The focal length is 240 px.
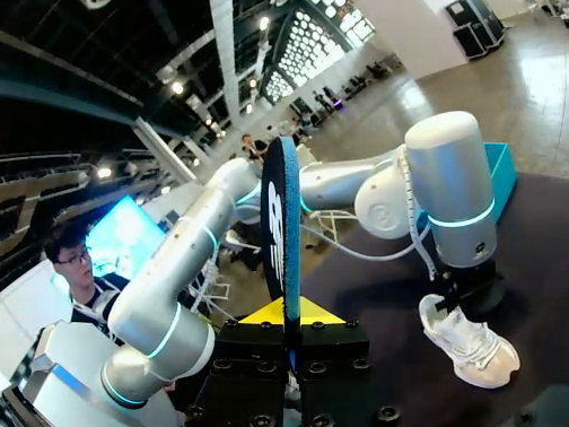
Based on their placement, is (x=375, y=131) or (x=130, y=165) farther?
(x=130, y=165)

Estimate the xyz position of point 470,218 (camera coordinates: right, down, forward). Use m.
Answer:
(0.207, 0.006, 0.207)

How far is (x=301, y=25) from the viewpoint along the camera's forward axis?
618.1cm

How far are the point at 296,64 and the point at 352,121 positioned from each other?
350.1cm

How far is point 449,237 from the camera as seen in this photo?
238 mm

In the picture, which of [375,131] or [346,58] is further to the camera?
[346,58]

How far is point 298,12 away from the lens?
5855 mm

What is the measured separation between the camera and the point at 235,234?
2871 mm

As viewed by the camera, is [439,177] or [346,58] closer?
[439,177]

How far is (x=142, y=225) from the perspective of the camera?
1.734 metres

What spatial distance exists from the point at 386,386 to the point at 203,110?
8864 millimetres

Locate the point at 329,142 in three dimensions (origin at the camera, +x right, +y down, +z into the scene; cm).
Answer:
(115.0, -183.4, 591.5)

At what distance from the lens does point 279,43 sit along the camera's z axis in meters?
7.000

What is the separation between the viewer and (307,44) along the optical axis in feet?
21.831

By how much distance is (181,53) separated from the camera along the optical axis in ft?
16.061

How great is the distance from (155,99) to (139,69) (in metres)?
1.422

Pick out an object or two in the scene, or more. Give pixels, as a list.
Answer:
- insole (282, 216)
- shoe (471, 346)

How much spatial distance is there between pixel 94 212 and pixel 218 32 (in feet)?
21.068
